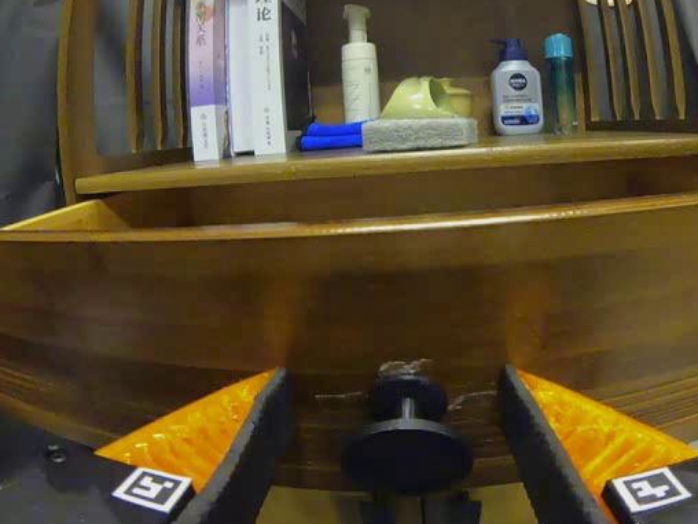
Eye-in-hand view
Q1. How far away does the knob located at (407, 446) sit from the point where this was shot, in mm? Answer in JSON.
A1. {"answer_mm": 120}

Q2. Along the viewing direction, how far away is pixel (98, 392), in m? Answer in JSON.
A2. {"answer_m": 0.180}

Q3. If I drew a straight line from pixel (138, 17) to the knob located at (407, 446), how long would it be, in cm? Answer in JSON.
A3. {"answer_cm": 48.1}

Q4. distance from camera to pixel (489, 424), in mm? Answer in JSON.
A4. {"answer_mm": 157}

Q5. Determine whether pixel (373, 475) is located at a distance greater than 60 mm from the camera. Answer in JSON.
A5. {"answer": true}

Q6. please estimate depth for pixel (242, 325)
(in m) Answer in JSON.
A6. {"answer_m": 0.153}

